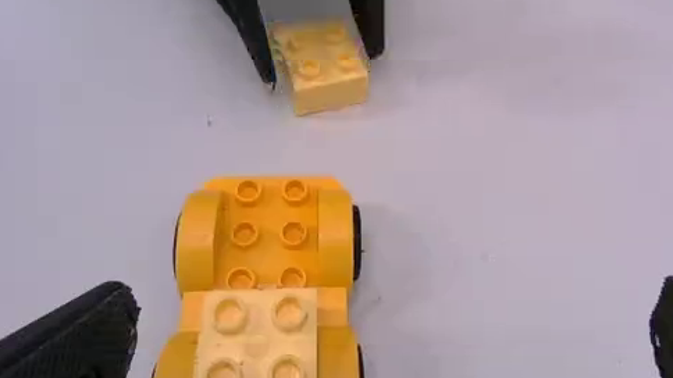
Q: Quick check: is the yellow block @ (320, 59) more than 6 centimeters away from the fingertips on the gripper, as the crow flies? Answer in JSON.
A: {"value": true}
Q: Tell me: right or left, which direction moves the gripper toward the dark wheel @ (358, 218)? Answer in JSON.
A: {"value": "left"}
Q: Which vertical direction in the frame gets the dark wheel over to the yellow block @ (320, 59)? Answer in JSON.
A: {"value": "up"}
